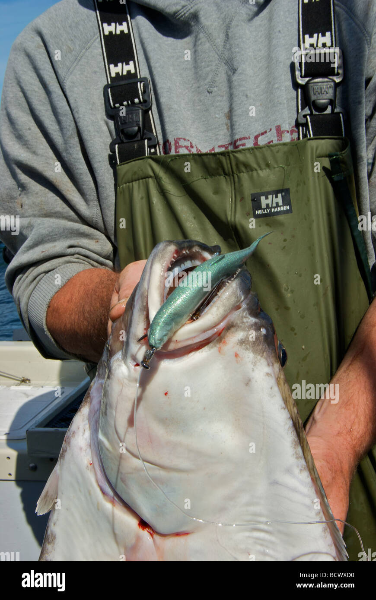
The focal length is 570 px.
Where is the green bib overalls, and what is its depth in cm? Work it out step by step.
Location: (278, 264)
Opposite edges: (206, 156), (374, 537)
Apparent span = √((374 - 206)² + (537 - 156)²) = 416 px
Physical span ≈ 55.1 cm
Distance = focal length · physical span / apparent span = 570 · 55.1 / 416 = 75.5 cm
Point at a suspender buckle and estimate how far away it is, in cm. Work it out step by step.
Location: (320, 84)
Opposite edges: (306, 124), (325, 48)
Apparent span = √((325 - 306)² + (124 - 48)²) = 78 px
Physical span ≈ 10.3 cm
Distance = focal length · physical span / apparent span = 570 · 10.3 / 78 = 75.3 cm
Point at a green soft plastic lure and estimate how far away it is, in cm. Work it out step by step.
Location: (192, 296)
Opposite edges: (141, 364), (268, 232)
Apparent span = √((268 - 141)² + (364 - 232)²) = 183 px
Physical span ≈ 14.1 cm
Distance = focal length · physical span / apparent span = 570 · 14.1 / 183 = 43.9 cm
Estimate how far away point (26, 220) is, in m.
0.853
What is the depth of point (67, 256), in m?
0.844
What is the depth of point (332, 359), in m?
0.774
